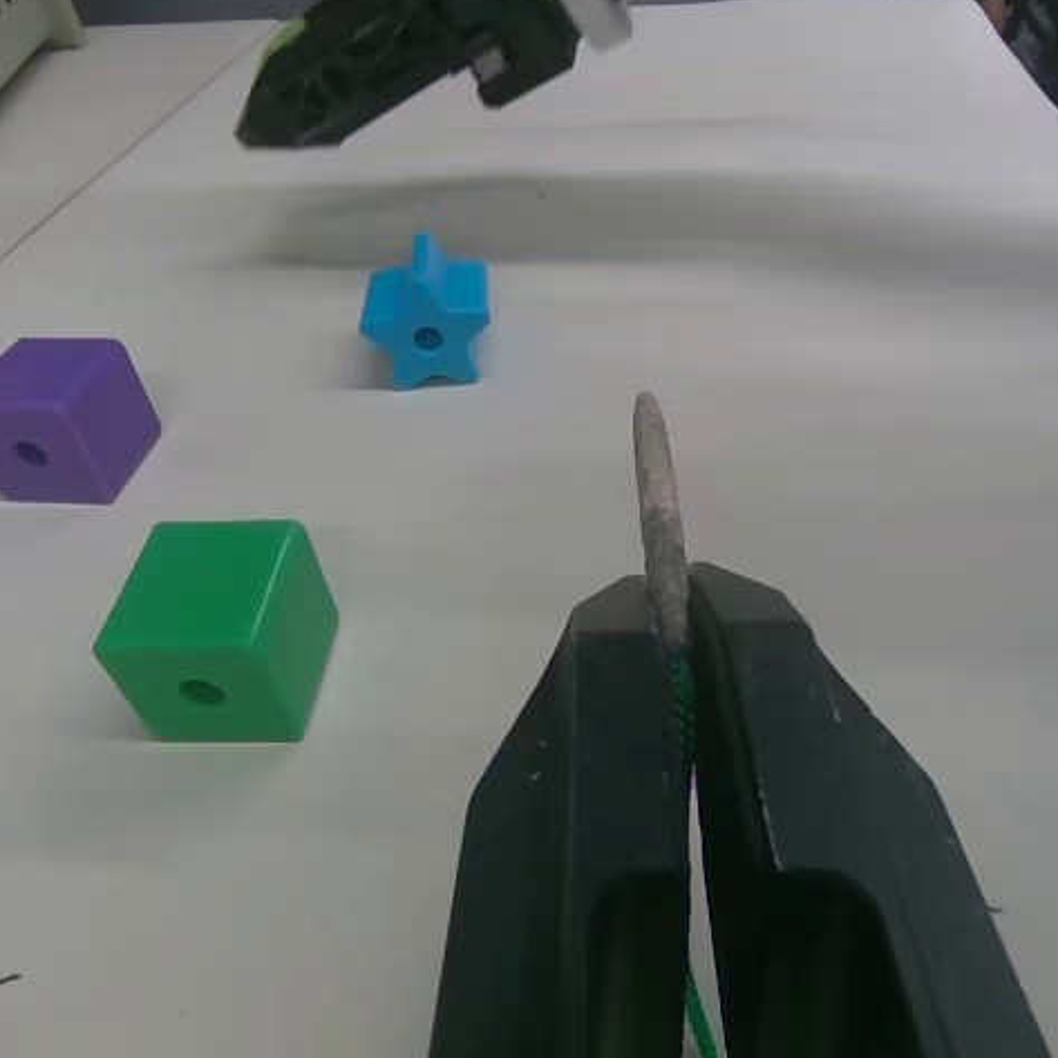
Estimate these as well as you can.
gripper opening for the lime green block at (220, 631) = 41 millimeters
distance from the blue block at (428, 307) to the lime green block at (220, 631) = 109 millimeters
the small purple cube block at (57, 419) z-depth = 196 millimeters
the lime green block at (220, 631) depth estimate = 145 millimeters
